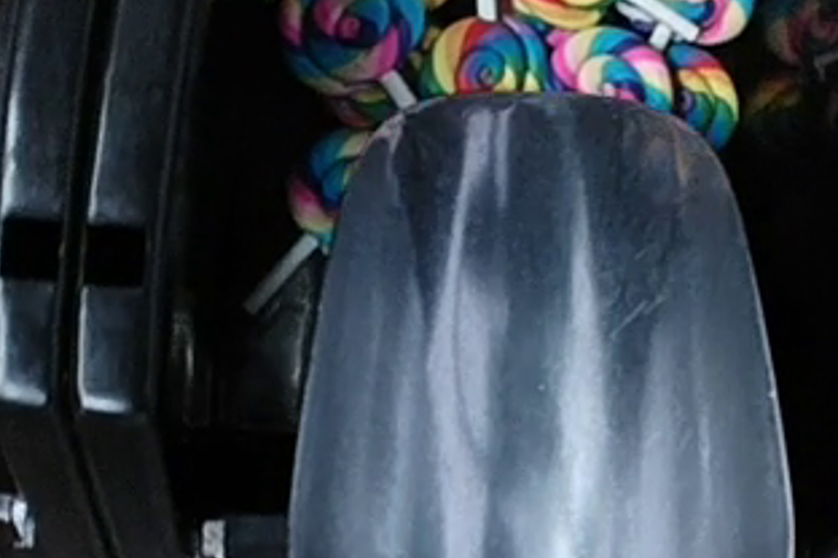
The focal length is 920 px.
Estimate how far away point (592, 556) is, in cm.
10.5
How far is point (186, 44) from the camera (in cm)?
9.1
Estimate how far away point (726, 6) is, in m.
0.172
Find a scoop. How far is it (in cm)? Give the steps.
Pixel: (543, 492)
Edge pixels: (291, 543), (790, 543)
Size in pixels = 790 - 291 = 499 px
True size: about 5.7 cm
Depth = focal length * true size / size in pixels = 920 * 5.7 / 499 = 10.5 cm
